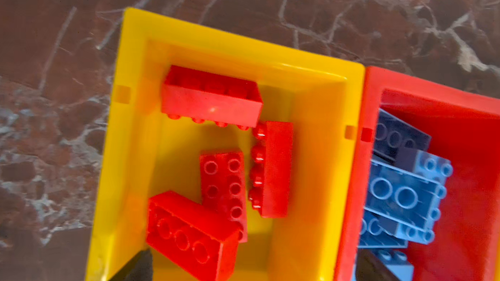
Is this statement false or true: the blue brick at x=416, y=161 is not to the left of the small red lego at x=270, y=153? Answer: true
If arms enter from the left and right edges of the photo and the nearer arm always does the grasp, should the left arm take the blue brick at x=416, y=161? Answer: no
